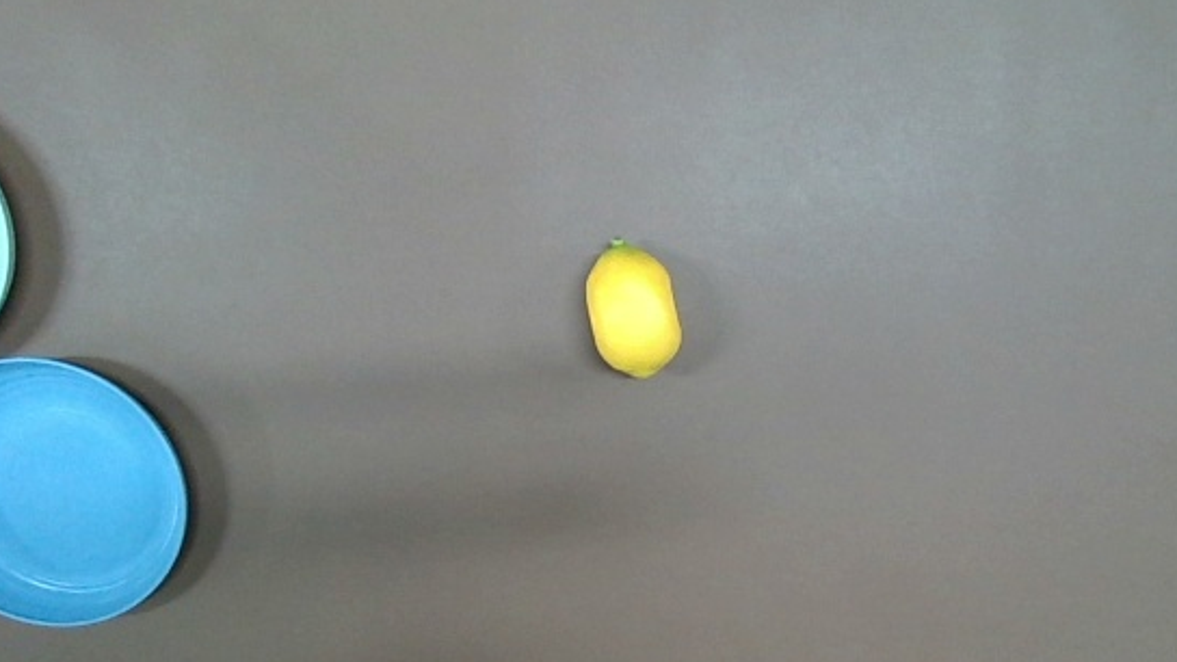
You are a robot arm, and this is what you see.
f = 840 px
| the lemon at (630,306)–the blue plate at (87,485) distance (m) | 0.423 |
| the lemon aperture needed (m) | 0.055 |
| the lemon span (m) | 0.091 |
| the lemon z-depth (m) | 0.530 |
